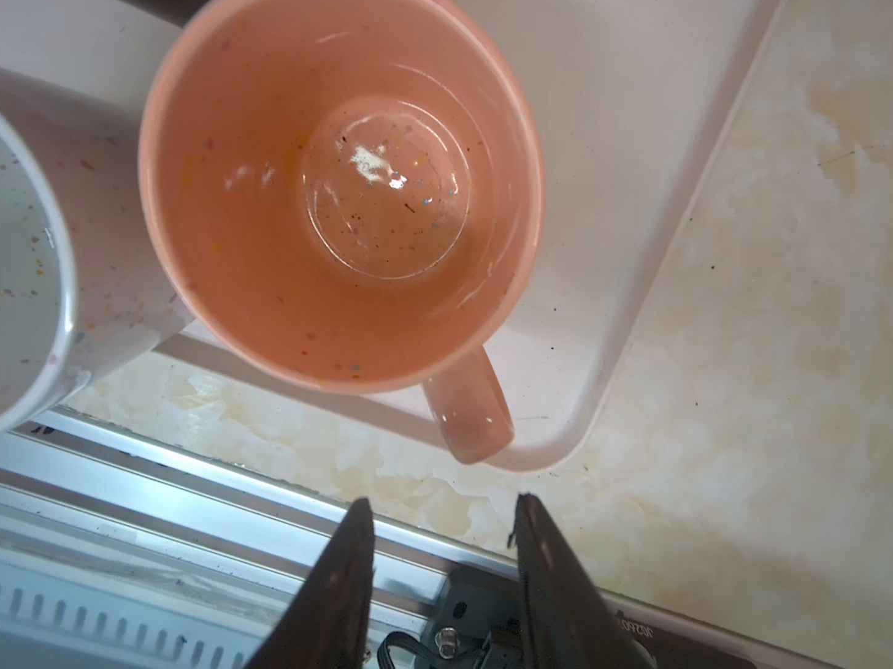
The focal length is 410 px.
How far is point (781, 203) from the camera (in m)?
0.192
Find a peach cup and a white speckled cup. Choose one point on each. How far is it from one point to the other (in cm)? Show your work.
Peach cup: pixel (341, 170), depth ~ 15.4 cm
White speckled cup: pixel (10, 292), depth ~ 16.0 cm
Offset across the image ~ 13.7 cm
Depth offset = 16.0 - 15.4 = 0.6 cm
Distance = sqrt(offset across the image**2 + depth offset**2) = sqrt(13.7**2 + 0.6**2) = 13.7 cm
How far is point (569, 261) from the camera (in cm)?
19.2
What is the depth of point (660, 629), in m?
0.237
